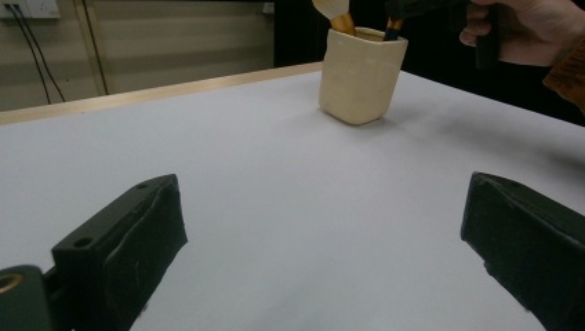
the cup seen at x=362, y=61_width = 0.098 metres
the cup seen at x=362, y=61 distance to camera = 0.350 metres
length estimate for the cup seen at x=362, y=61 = 0.137 metres
